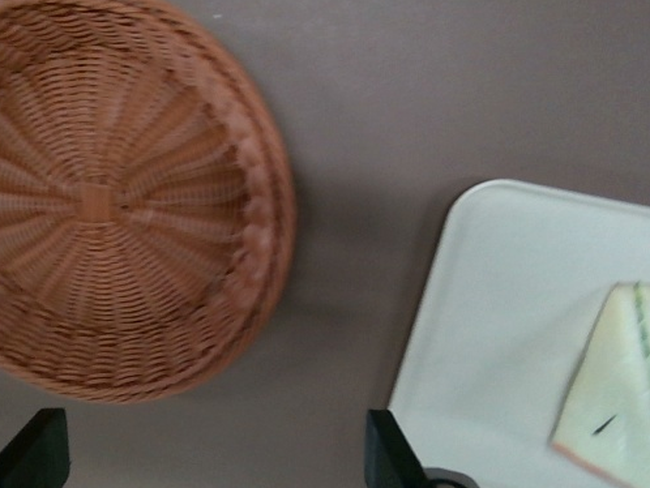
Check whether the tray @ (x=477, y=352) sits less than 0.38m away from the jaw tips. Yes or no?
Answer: yes
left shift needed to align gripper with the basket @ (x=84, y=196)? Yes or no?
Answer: yes
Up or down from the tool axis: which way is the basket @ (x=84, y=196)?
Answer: up
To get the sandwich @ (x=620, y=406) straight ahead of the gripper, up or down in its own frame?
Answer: down
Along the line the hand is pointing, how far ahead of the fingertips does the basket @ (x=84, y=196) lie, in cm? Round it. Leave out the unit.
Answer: 23
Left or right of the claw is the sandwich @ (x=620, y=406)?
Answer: right
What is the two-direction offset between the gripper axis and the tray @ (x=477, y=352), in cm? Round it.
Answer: 18 right and 6 down
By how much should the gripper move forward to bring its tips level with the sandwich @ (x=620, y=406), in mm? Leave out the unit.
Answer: 206
